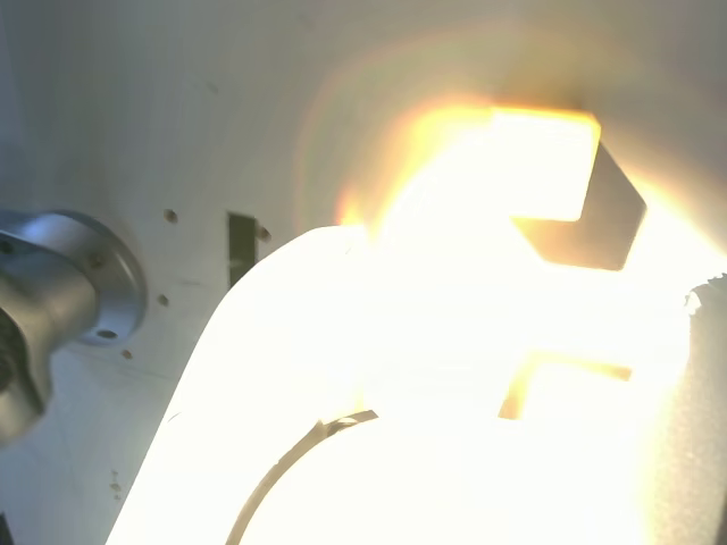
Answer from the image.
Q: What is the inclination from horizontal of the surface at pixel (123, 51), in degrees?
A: 0°
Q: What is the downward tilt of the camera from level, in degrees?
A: 63°
